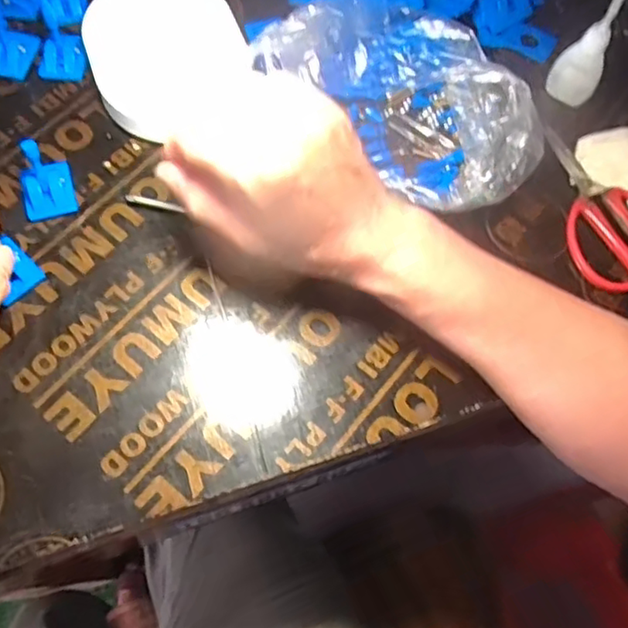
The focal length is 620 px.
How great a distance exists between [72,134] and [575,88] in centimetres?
39.8

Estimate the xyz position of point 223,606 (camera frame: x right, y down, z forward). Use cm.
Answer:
(-8.4, 27.0, 56.4)

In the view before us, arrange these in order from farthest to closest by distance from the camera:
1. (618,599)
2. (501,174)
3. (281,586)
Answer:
(618,599) > (281,586) > (501,174)

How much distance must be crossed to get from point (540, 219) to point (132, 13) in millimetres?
353

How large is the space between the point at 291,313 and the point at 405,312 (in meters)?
0.085

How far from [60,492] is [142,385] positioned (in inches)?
3.18

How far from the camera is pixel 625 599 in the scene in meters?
0.677

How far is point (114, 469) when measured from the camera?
376mm

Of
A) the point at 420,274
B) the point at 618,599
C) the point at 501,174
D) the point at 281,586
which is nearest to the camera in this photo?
the point at 420,274

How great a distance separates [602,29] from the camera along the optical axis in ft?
1.536

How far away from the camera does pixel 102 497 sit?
368mm

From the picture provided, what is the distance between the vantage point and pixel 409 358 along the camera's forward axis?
0.422m

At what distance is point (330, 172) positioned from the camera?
0.356 meters

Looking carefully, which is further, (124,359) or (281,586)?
(281,586)

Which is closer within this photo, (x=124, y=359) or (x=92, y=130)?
(x=124, y=359)

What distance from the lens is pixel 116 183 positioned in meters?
0.463

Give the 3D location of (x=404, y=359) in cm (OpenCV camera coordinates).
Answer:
(6.1, 3.1, 42.2)

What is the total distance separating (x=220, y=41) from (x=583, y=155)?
296 millimetres

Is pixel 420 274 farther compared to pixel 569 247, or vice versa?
pixel 569 247

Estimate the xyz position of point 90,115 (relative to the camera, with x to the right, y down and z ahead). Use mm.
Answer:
(-176, -156, 486)

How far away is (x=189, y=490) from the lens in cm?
37.5

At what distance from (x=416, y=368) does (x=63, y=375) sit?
0.233 m

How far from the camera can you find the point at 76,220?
0.448 metres
